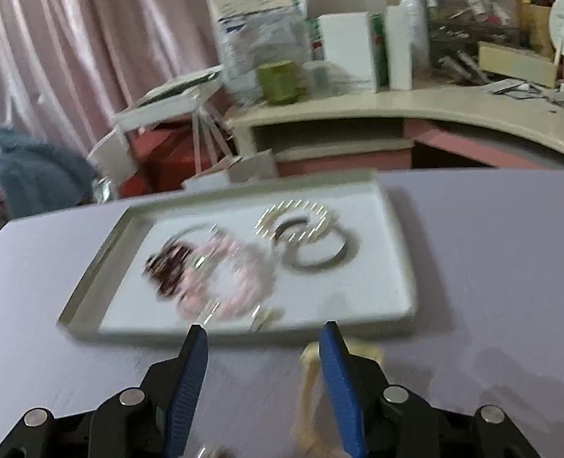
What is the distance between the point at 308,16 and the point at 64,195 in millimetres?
979

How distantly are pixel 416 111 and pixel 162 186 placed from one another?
23.41 inches

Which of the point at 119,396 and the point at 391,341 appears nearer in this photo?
the point at 119,396

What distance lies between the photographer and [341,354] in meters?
0.097

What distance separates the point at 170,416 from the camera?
2.74 inches

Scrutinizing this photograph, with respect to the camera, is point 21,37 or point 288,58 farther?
point 21,37

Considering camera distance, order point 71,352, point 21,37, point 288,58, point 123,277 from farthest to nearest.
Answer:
point 21,37 > point 288,58 > point 123,277 > point 71,352

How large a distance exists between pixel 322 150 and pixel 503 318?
56.5 centimetres

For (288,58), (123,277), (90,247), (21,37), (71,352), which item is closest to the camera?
(71,352)

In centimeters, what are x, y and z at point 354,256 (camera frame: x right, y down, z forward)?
(6.2, 2.3, 28.1)

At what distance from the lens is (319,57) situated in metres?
0.694

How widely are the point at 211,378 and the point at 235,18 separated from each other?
782 millimetres

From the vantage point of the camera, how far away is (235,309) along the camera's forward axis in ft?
0.834

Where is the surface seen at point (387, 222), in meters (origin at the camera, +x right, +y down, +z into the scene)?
(0.097, -0.006, 0.298)

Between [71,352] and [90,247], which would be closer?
[71,352]

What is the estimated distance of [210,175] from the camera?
660 mm

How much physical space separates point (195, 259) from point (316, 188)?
0.481 feet

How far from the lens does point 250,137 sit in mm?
683

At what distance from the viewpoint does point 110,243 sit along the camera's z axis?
0.339 m

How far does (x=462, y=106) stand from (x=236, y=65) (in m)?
0.477

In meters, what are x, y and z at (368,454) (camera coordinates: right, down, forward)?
(0.020, 0.050, 0.061)

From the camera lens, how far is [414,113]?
59.3 centimetres

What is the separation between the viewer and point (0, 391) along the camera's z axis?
213mm
